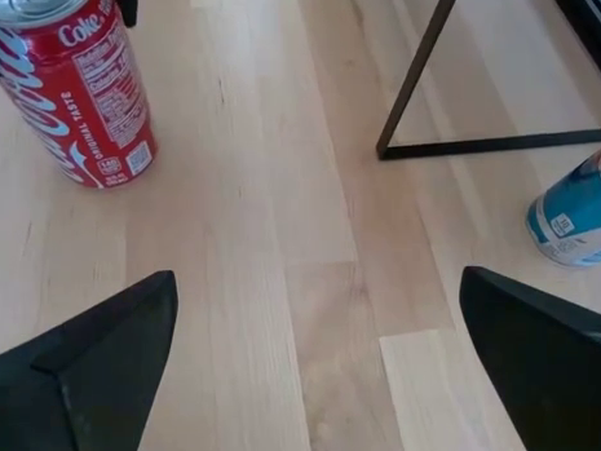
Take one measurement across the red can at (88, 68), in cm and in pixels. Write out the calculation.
Real span ~ 5.8 cm
Edge pixels: (13, 100), (131, 51)
Span in pixels = sqrt((131 - 13)**2 + (100 - 51)**2) = 128 px
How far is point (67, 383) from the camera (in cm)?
6.2
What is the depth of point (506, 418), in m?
0.222
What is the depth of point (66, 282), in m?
0.239
